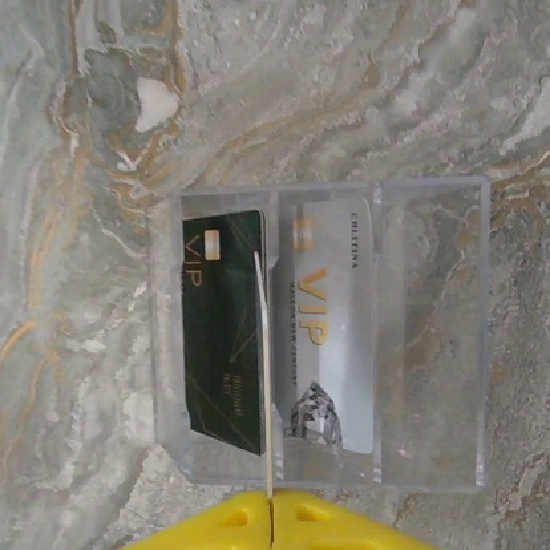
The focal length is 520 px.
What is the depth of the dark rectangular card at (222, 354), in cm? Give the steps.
Physical span ≈ 8.5 cm
Opposite edges: (222, 215), (222, 441)
Span in the image = 441 - 215 = 226 px
Depth = focal length * physical span / span in the image = 520 * 8.5 / 226 = 19.6 cm
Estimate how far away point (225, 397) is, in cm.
19.5
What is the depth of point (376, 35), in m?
0.21
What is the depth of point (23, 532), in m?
0.23
